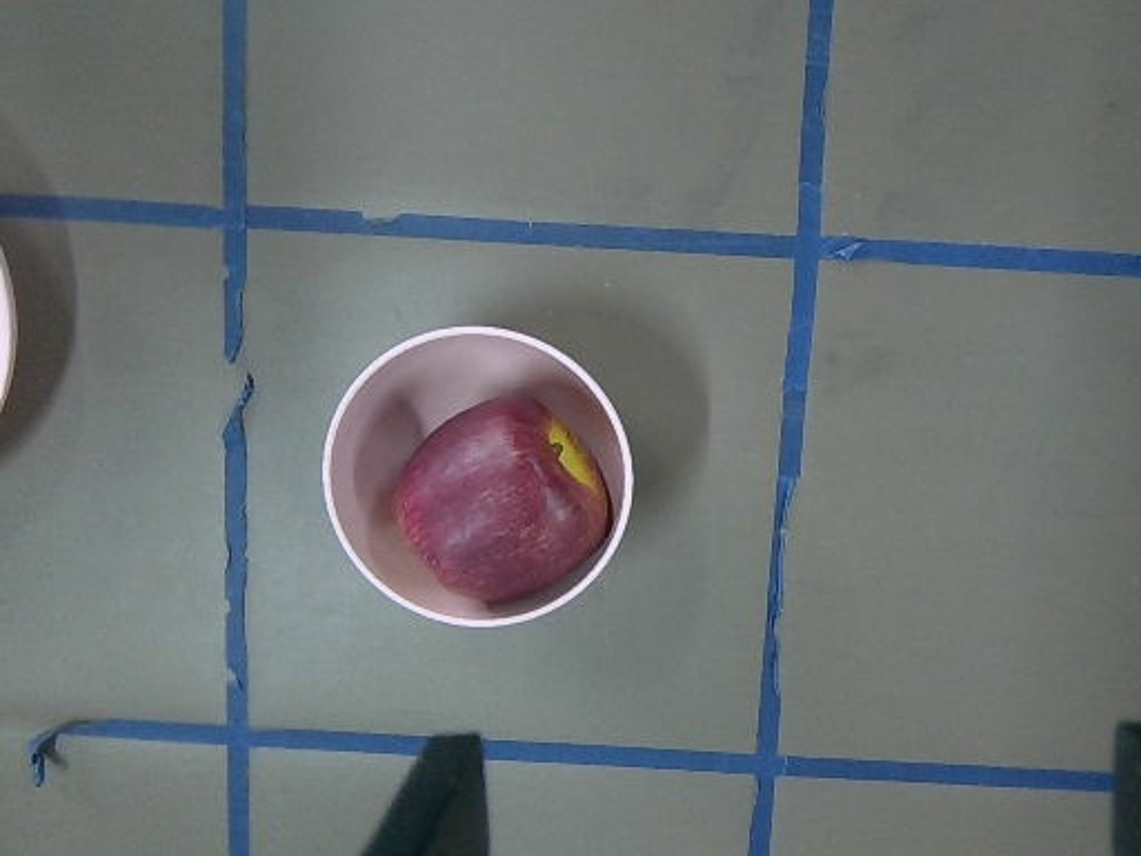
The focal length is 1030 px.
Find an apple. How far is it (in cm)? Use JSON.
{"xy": [501, 494], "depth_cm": 38.5}
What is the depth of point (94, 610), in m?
0.459
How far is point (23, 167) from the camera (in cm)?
42.9
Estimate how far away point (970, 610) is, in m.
0.459
